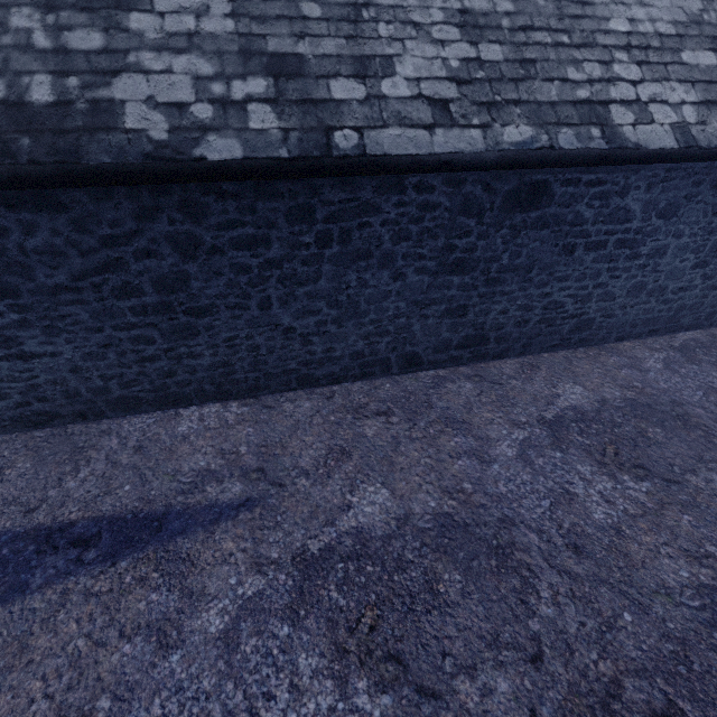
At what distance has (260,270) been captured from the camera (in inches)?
158

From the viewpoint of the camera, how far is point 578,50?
14.0 ft

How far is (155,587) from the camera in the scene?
3.00 m

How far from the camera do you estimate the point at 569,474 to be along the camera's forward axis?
3.92m

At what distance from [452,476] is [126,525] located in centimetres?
330

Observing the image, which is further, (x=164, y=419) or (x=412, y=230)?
(x=164, y=419)

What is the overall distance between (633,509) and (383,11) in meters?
5.84

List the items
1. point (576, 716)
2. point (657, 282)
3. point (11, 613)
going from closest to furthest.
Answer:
point (576, 716), point (11, 613), point (657, 282)

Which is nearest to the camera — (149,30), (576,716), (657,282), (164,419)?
(576,716)

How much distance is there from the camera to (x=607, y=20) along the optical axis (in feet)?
14.6

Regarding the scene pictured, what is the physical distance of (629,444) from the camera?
426 centimetres

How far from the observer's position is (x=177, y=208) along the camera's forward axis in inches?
137

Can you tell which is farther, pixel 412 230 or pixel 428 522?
pixel 412 230

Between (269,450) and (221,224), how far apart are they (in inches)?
99.6

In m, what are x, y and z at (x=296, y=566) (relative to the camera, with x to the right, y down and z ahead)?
(-0.54, 1.82, 3.14)

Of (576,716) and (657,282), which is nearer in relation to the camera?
(576,716)

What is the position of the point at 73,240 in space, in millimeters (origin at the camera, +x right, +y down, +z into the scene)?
(-2732, -1133, 3436)

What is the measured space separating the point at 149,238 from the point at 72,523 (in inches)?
114

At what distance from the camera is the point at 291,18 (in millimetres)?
3688

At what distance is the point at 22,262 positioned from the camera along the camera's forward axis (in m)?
3.44

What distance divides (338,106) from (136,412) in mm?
4340

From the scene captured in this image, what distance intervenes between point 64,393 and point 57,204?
2.24 m

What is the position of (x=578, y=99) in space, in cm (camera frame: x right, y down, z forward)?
(252, -297, 410)
